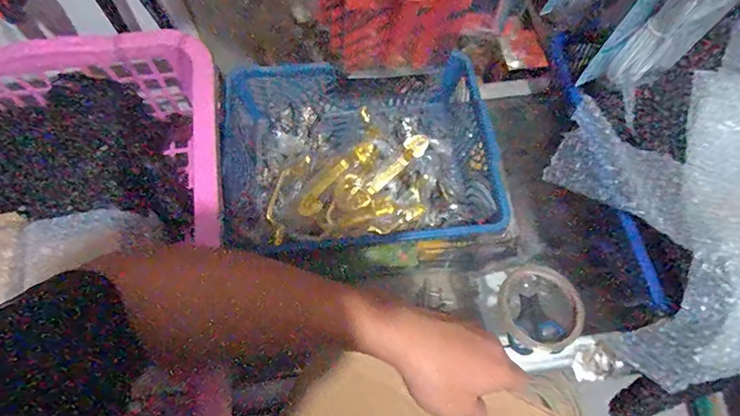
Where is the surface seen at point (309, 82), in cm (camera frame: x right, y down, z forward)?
(-7.4, -15.1, 51.8)

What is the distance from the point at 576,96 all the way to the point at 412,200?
21.2 centimetres

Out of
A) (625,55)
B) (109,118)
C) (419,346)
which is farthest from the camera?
(109,118)

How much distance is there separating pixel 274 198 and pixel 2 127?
285 millimetres

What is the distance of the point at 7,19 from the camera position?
1.355 ft

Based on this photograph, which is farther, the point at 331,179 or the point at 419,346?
the point at 331,179

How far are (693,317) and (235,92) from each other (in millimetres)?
500

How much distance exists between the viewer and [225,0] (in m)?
0.443

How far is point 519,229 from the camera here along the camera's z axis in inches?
24.92

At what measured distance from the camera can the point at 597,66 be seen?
0.440 m

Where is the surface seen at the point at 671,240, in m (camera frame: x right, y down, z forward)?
(0.272, 0.029, 0.382)

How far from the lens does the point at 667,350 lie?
0.384 meters

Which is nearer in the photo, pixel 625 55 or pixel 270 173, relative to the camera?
pixel 625 55

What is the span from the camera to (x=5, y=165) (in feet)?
1.498

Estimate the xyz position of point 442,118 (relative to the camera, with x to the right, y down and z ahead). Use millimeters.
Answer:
(88, -109, 516)

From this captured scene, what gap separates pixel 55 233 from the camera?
1.292 feet

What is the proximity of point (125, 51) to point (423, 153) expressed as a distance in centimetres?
33.3

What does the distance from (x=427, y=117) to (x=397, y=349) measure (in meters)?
0.316

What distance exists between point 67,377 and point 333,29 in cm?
41.0

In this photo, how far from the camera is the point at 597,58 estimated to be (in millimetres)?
437

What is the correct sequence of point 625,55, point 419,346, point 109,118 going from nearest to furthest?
point 419,346 < point 625,55 < point 109,118

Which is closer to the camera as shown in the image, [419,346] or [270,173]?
[419,346]

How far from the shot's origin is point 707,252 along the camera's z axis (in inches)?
14.56
